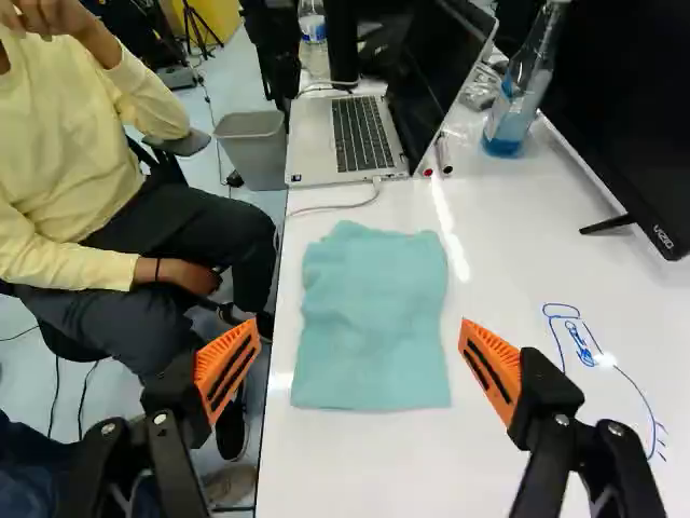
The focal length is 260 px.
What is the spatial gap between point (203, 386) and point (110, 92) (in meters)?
0.811

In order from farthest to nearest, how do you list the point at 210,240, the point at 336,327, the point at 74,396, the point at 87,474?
1. the point at 74,396
2. the point at 210,240
3. the point at 336,327
4. the point at 87,474

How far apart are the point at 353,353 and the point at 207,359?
0.546ft

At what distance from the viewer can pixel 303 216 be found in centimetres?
42.1

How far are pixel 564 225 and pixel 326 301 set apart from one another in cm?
37.7

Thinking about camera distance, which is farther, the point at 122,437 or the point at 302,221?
the point at 302,221

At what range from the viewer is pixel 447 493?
0.220 metres

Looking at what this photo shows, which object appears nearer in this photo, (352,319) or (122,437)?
(122,437)

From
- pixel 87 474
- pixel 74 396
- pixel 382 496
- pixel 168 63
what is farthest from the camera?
pixel 168 63

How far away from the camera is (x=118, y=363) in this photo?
1.076 metres

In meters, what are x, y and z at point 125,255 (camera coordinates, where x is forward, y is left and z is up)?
(0.580, 0.523, 0.031)

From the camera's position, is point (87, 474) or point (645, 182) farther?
point (645, 182)

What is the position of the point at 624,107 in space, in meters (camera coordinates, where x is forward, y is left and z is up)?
(0.331, -0.360, 0.216)

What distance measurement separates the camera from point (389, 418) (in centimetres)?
25.5

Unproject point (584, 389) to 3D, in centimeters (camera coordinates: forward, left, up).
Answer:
(26.4, -23.8, -12.5)

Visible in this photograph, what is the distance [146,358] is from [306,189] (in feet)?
1.558

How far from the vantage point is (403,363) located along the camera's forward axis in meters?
0.274

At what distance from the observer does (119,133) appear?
1.982ft

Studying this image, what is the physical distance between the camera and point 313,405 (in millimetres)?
258

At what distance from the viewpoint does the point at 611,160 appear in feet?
1.182

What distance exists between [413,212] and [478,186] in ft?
0.433

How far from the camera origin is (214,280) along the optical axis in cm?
69.9

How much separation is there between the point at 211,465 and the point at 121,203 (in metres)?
0.861
